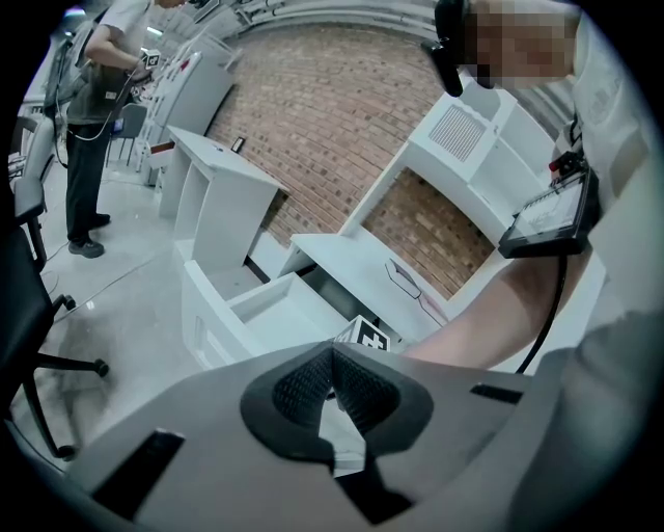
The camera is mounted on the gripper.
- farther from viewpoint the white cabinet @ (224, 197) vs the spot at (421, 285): the spot at (421, 285)
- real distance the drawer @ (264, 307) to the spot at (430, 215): 96.4 cm
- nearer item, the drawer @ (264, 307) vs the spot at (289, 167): the drawer @ (264, 307)
